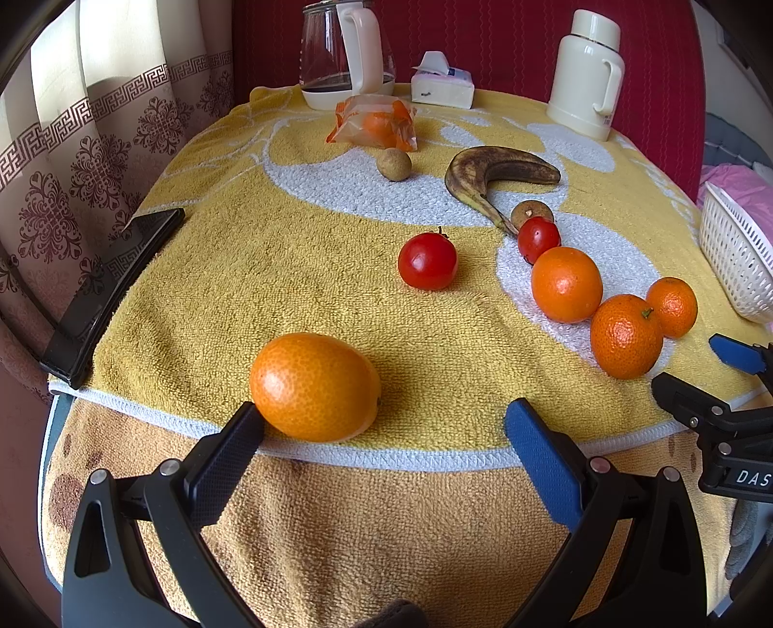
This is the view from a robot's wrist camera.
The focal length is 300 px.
1. Is the tomato seen at x=428, y=262 over 50 millimeters across? Reply YES or NO.
NO
2. Quick one: in the image, is the brown banana seen at x=476, y=166 down or up from the tomato seen at x=428, y=262?
up
